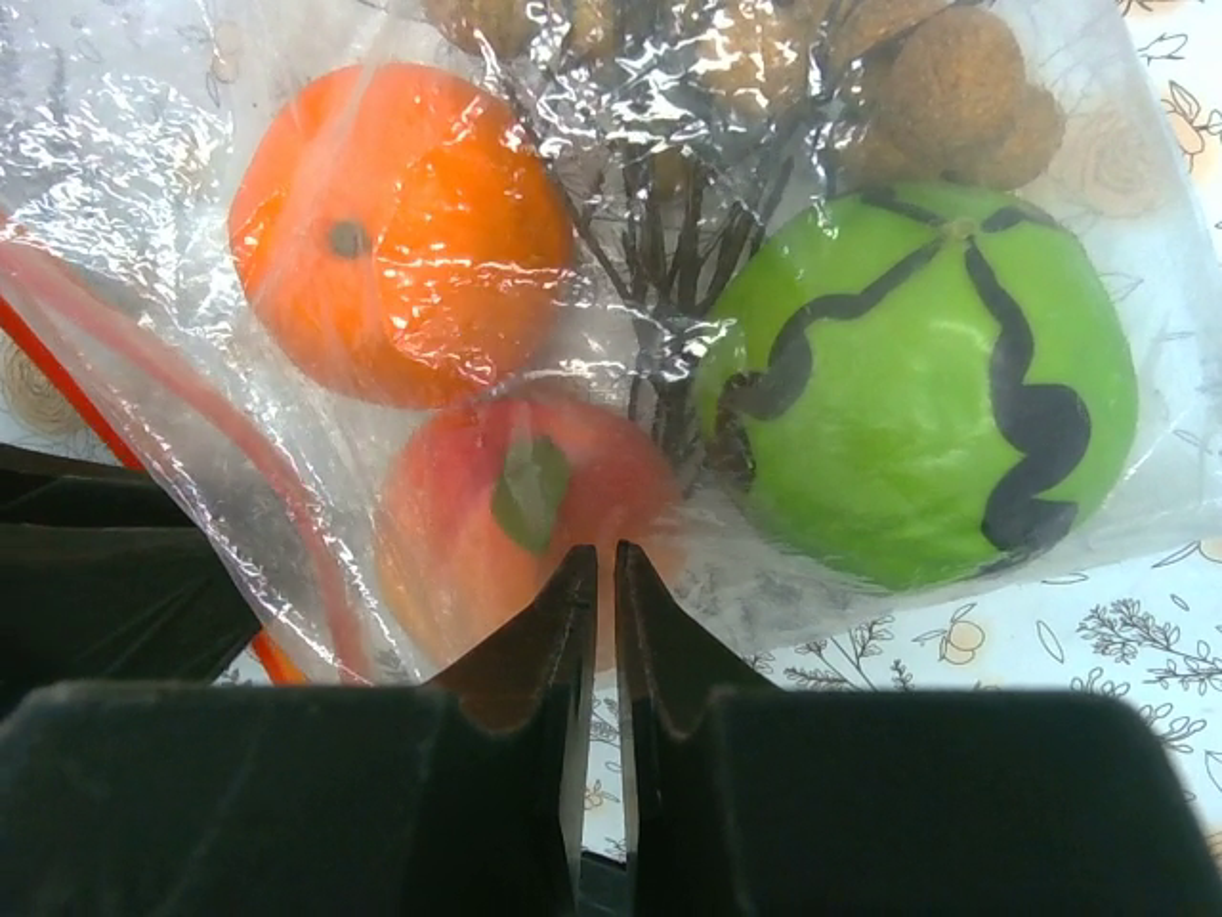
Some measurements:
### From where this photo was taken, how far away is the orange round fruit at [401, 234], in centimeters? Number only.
15

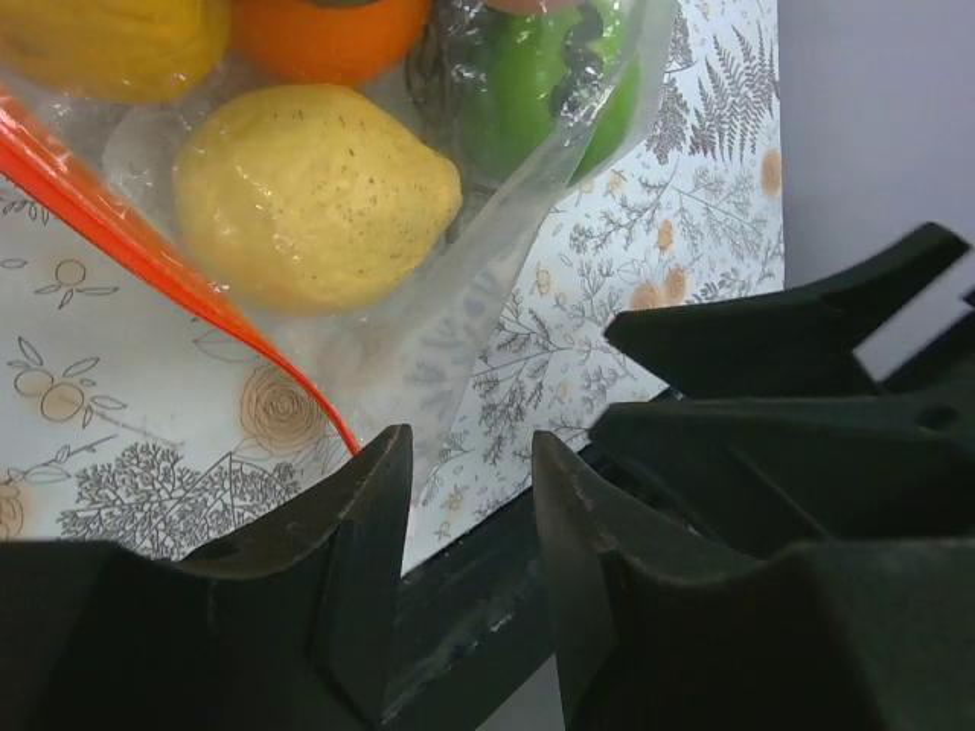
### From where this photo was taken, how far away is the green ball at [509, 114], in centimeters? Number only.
22

